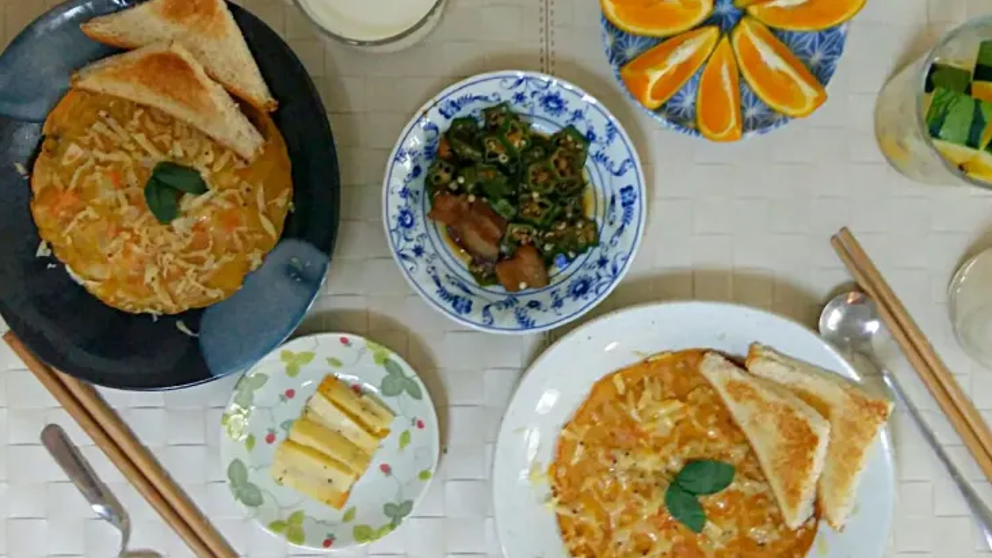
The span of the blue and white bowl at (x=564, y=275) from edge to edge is 13.9cm.
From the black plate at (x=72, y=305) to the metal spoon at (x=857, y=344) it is 41.5cm.
